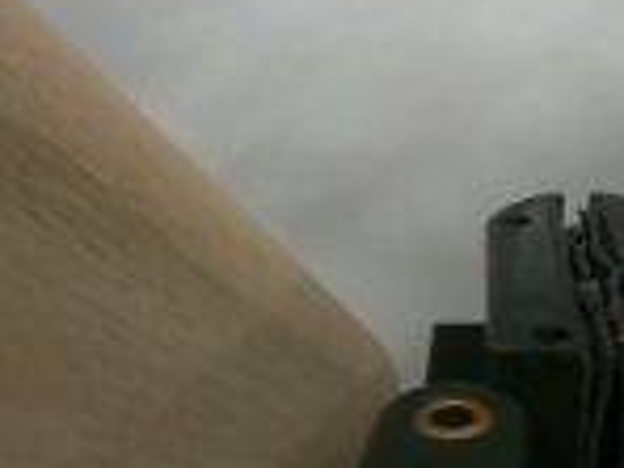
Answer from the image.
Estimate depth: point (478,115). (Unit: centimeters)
21.0 cm.

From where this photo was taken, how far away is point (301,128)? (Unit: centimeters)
20.9 cm.

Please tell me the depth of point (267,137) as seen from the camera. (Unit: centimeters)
20.8 cm.

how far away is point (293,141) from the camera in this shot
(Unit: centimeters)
20.7 cm.

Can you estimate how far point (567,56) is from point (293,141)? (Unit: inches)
2.9 in.

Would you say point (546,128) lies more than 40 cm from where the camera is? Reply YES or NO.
NO.

